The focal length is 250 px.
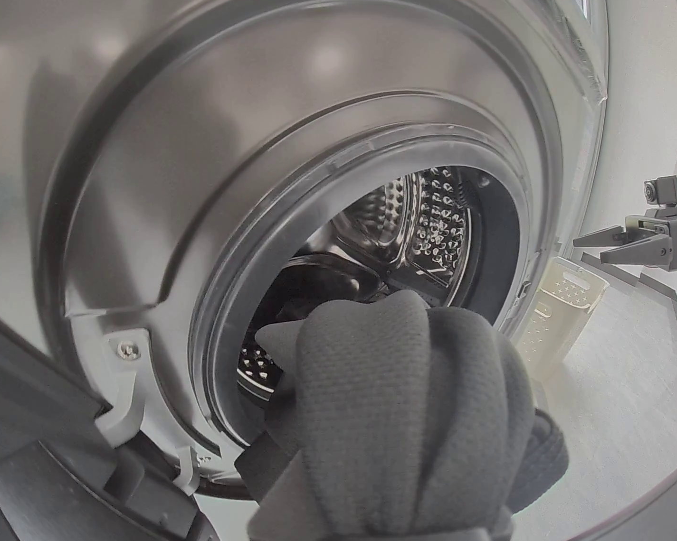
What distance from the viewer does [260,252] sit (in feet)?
0.292

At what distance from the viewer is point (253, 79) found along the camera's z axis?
6.3 centimetres

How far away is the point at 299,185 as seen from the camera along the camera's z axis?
86 mm

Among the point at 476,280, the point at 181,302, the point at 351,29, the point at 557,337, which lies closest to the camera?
the point at 351,29

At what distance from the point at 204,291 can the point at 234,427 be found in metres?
0.097

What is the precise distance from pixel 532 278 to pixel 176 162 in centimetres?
34.4

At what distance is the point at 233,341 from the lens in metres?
0.104

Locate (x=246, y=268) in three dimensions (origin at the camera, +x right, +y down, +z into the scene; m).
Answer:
(-0.034, 0.000, 0.090)

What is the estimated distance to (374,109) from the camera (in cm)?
8.5

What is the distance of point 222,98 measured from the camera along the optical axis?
0.205 ft

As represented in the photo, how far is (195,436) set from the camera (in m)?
0.117

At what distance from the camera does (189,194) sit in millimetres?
73

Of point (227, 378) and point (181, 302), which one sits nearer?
point (181, 302)

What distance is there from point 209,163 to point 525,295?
1.118ft

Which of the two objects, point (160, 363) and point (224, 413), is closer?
point (160, 363)

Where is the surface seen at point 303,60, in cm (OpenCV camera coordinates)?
(-1.4, -6.8, 6.4)

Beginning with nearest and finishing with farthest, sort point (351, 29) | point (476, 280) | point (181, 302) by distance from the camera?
point (351, 29) → point (181, 302) → point (476, 280)

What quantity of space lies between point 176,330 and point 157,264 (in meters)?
0.028

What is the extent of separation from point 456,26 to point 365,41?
5.2cm

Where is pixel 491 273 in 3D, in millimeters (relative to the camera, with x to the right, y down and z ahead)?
(172, 6, 248)

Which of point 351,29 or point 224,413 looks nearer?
point 351,29

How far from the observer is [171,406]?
3.98 inches
